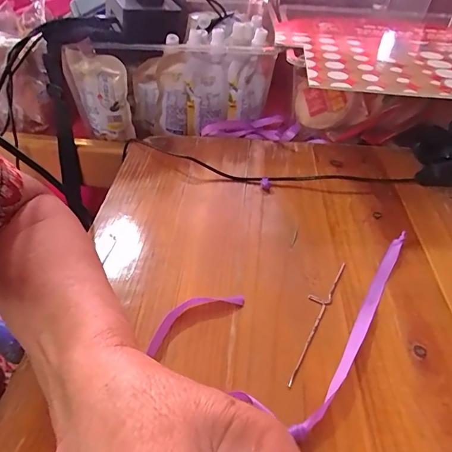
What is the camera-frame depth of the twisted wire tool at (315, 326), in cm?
29.4
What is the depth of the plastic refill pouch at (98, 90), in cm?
54.2
